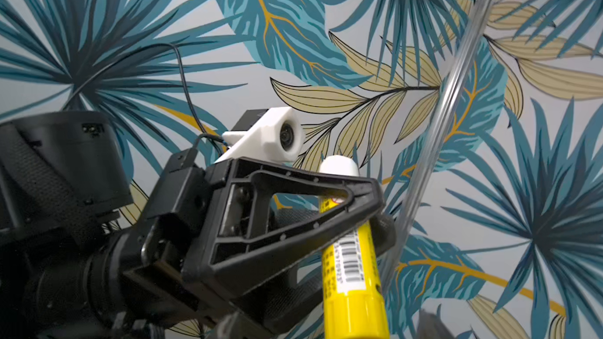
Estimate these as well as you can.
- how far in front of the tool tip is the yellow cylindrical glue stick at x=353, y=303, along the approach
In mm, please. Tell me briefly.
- The approach-axis offset between the TCP and the yellow cylindrical glue stick at x=353, y=303 is 15mm.
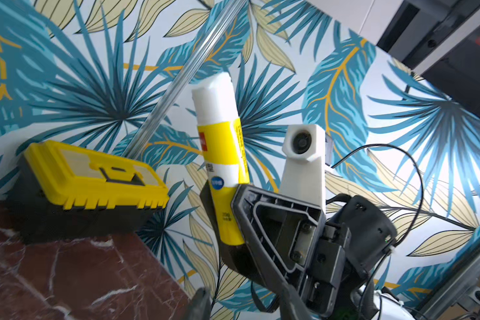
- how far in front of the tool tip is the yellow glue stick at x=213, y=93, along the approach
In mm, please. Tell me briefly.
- The approach-axis offset between the TCP and the yellow glue stick at x=213, y=93 is 56mm.
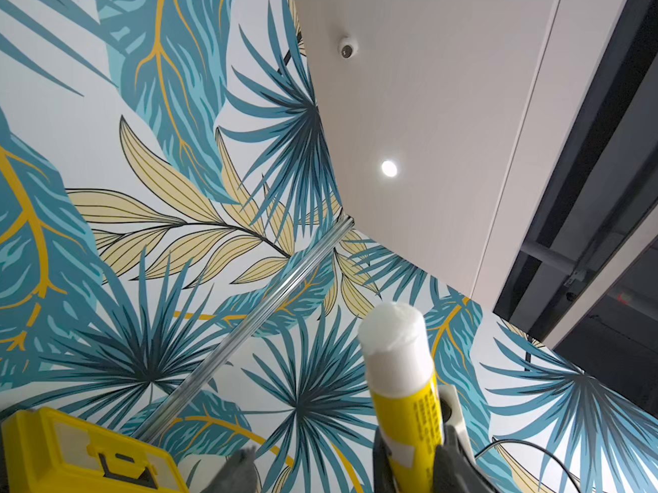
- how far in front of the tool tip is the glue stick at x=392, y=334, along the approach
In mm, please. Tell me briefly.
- The approach-axis offset between the TCP and the glue stick at x=392, y=334 is 23mm.
